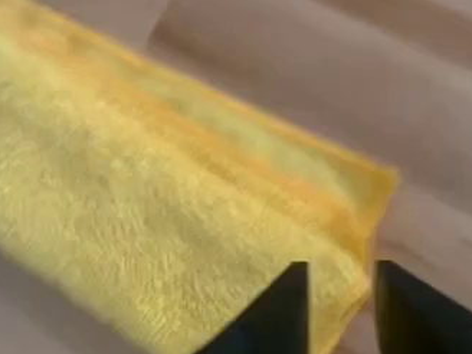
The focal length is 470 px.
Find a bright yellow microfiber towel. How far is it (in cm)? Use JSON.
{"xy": [147, 192], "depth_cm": 16.1}
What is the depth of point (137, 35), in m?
0.186
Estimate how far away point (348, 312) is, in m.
0.153
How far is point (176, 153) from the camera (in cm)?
16.4
